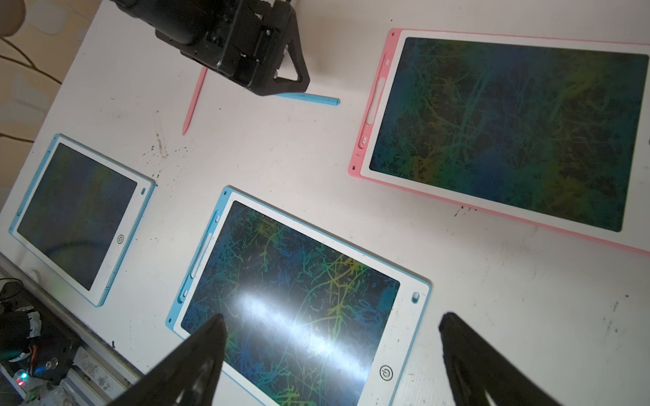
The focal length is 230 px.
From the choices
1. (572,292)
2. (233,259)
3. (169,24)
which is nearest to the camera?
(169,24)

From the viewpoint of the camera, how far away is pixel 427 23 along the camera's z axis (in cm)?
29.1

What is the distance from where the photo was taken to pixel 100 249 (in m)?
0.36

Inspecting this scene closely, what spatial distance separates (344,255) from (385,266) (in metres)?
0.05

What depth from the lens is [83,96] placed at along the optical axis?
443 mm

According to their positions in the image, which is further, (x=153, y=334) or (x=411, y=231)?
(x=153, y=334)

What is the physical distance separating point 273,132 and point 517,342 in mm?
348

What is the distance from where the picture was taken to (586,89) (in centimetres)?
23.1

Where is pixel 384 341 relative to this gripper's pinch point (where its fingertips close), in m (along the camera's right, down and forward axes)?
(0.058, 0.086, 0.140)

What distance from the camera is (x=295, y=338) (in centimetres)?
26.0

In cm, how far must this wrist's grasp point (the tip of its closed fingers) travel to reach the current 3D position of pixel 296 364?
20.2

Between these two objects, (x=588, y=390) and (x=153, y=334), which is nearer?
(x=588, y=390)

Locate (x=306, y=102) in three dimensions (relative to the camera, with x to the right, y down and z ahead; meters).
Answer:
(-0.029, -0.126, 0.314)

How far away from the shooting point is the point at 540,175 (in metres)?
0.23

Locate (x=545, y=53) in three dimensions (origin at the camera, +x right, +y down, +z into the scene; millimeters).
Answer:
(238, -149, 247)

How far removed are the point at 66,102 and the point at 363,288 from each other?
65.7 cm

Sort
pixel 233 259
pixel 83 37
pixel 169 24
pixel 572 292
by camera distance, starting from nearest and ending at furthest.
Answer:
pixel 169 24 < pixel 572 292 < pixel 233 259 < pixel 83 37

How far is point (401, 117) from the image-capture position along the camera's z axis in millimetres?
274

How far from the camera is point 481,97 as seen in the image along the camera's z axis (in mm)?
255

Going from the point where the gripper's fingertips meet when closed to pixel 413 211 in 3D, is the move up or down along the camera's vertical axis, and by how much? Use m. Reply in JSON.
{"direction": "up", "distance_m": 0.039}

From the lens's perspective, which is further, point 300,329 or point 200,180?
point 200,180

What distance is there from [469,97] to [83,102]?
2.182 ft

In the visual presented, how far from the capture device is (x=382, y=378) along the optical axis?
0.23m

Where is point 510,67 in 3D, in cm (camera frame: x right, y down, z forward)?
(20.4, -13.8, 25.3)

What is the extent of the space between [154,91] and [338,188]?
373 mm

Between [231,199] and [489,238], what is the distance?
12.20 inches

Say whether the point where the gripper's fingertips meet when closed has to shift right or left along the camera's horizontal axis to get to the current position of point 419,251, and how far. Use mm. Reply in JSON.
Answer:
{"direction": "right", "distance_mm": 99}
